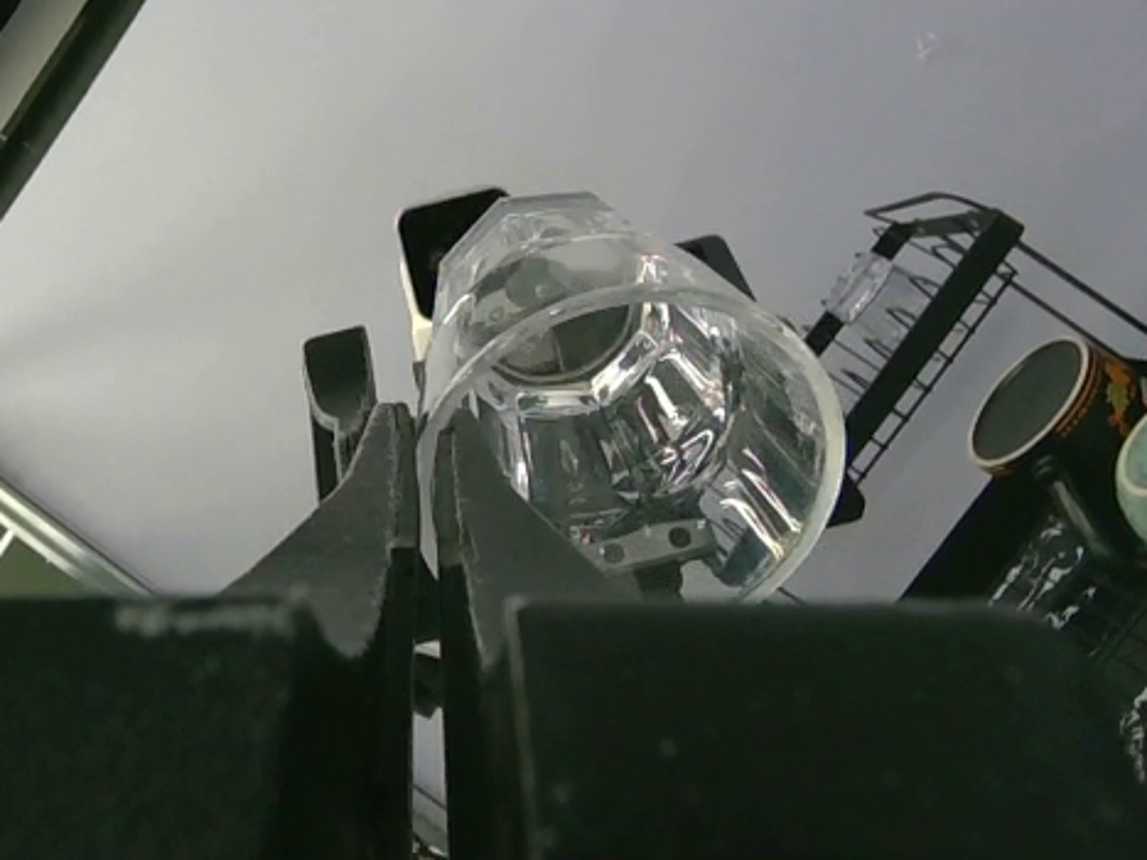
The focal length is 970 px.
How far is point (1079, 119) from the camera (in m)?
0.837
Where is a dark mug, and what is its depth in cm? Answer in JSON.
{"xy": [1057, 418], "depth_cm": 56.2}
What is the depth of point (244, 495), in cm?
93.2
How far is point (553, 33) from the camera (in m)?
0.892
